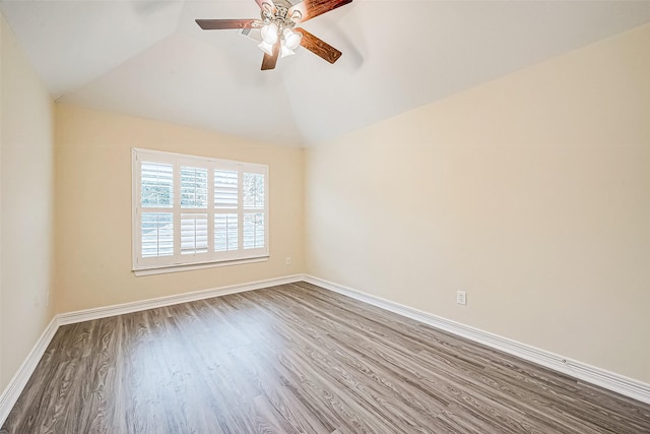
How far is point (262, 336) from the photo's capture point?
263 centimetres

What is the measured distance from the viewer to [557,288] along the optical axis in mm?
2117

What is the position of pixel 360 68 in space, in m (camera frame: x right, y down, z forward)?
(0.38, -1.62, 2.91)

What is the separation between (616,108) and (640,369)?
5.82 ft

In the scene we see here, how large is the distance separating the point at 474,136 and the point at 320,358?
250 centimetres

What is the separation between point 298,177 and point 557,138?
3584mm

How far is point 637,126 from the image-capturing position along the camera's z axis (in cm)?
178

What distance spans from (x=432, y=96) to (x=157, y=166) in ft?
11.2

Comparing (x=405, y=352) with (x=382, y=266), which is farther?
(x=382, y=266)

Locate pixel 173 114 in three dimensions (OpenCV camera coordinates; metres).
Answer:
(-1.95, -1.32, 3.42)

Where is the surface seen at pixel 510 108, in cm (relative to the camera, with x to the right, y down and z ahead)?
(164, -96, 235)

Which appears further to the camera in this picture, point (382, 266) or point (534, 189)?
point (382, 266)

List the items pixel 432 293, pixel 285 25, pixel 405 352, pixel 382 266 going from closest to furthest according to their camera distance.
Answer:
pixel 285 25
pixel 405 352
pixel 432 293
pixel 382 266

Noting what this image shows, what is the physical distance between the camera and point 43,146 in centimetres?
241

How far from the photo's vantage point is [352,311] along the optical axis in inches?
131

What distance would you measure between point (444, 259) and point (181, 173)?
3467mm

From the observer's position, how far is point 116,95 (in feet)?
9.80

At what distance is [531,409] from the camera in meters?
1.66

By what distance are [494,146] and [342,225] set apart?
7.24 feet

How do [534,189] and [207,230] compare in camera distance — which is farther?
[207,230]

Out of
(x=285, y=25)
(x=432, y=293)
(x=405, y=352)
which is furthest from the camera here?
(x=432, y=293)

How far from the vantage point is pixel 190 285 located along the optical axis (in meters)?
3.71

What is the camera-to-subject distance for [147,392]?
5.90 feet
